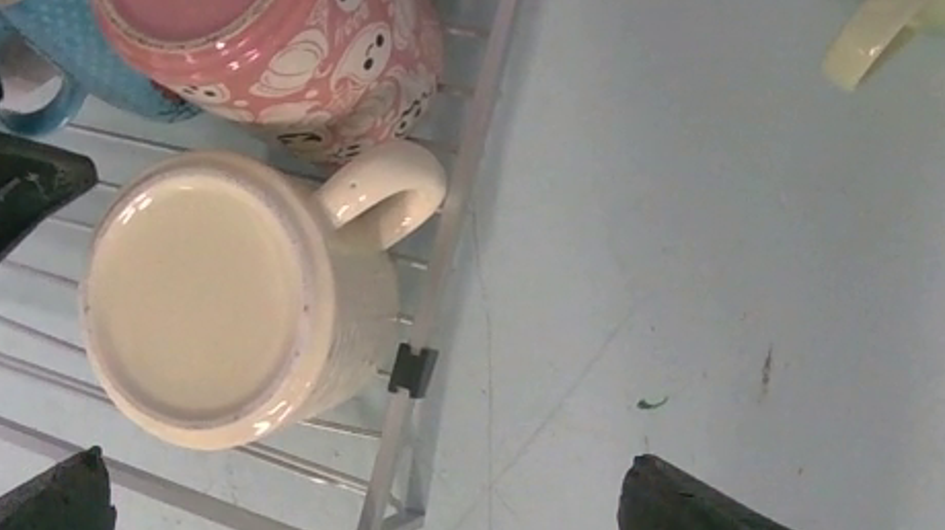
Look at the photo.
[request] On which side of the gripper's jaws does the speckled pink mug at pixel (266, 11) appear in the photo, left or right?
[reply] left
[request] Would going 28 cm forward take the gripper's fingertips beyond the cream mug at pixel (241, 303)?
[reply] yes
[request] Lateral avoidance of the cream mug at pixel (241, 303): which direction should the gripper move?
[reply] right
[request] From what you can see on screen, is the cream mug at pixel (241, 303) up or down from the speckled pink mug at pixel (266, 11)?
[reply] down
